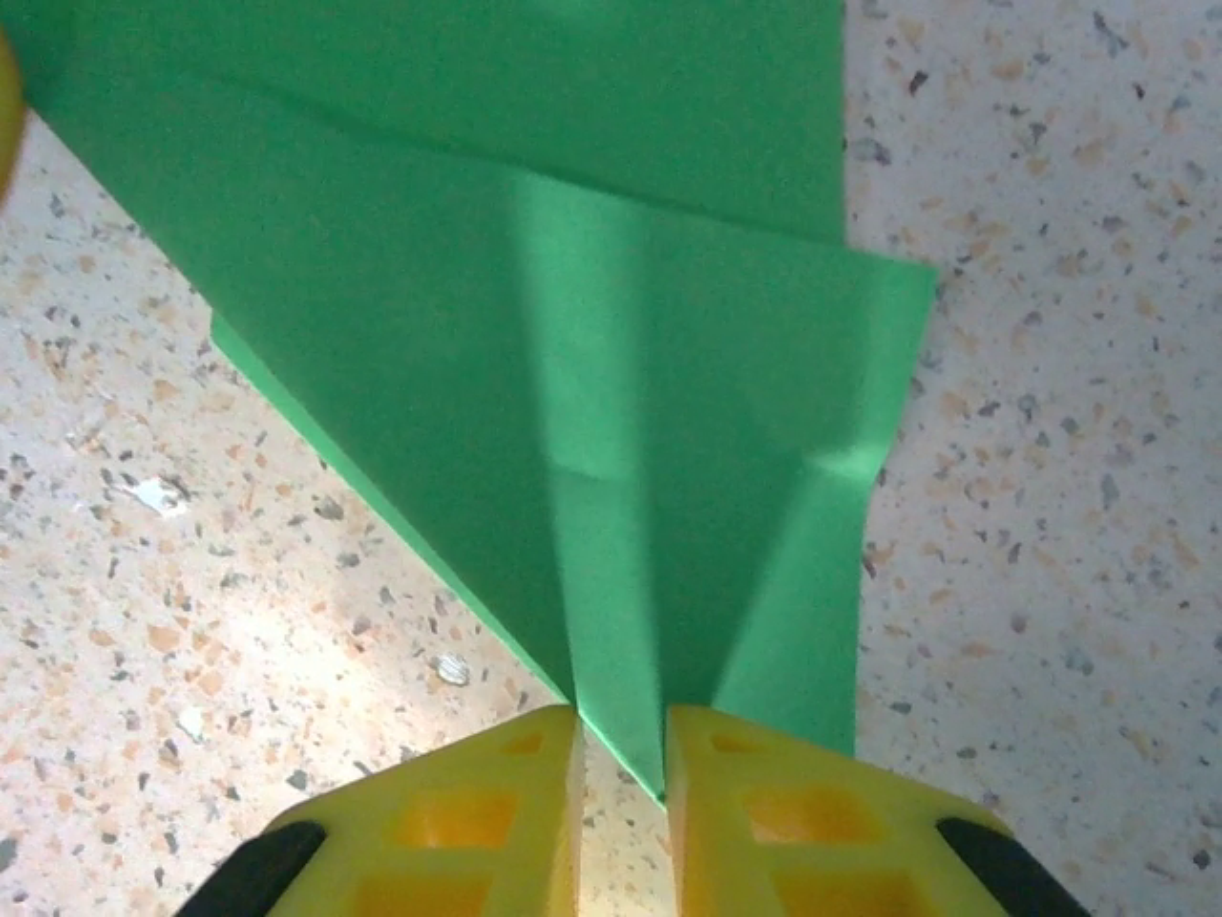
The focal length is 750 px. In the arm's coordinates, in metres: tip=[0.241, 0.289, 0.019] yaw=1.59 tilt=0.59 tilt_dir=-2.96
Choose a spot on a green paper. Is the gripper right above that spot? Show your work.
Green paper: at (516, 247)
Spot straight below the gripper: (629, 732)
Gap right in the picture ≈ -0.014 m
Gap up in the picture ≈ 0.066 m
Picture right, in the arm's axes = (cos(yaw), sin(yaw)) = (cos(1.59), sin(1.59)) = (-0.019, 1.000)
Picture up, in the arm's axes = (-sin(yaw), cos(yaw)) = (-1.000, -0.019)
Move = gap right × picture right + gap up × picture up = -0.014 × (-0.019, 1.000) + 0.066 × (-1.000, -0.019) = (-0.066, -0.015) m
Goal = tip + move = (0.241, 0.289) + (-0.066, -0.015) = (0.175, 0.274) m
Length of the move = √((-0.066)² + (-0.015)²) = 0.068 m
Lined up (within 0.02 m)? 0.068 ≥ 0.02, so no
